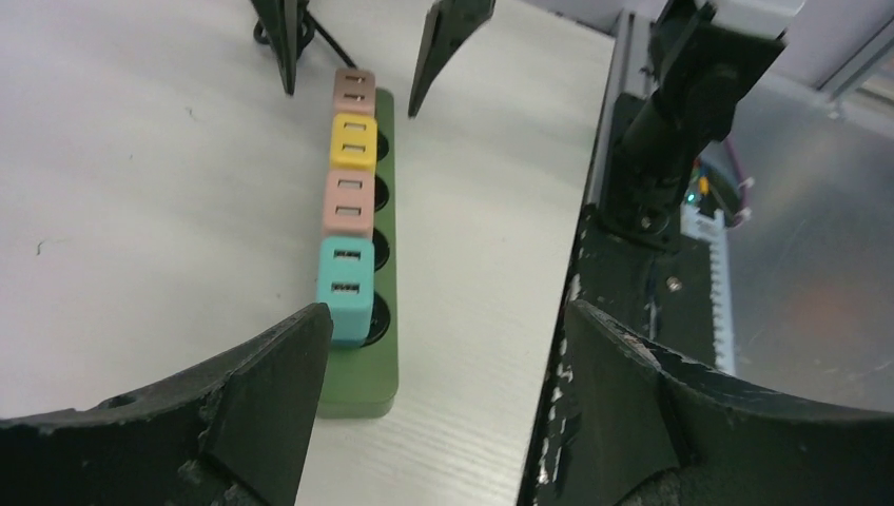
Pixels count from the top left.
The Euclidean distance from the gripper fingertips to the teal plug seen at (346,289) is 7.8 cm.
